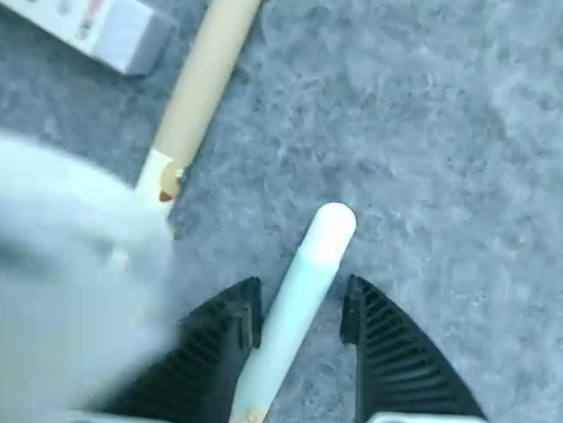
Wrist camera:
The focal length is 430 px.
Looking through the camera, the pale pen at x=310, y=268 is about 5 inches away.
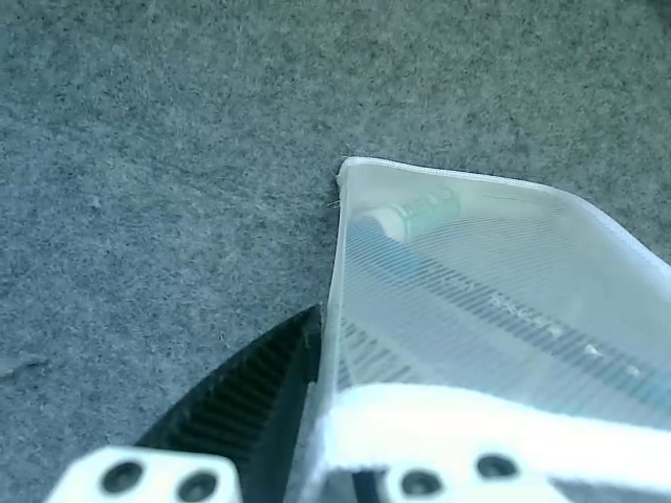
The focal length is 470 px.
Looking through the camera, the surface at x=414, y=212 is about 10 inches away.
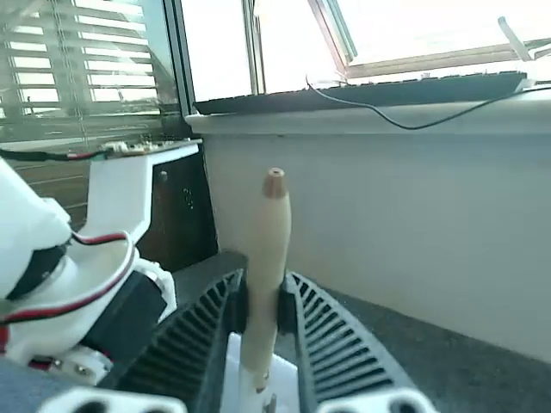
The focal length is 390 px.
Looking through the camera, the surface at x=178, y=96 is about 29 inches away.
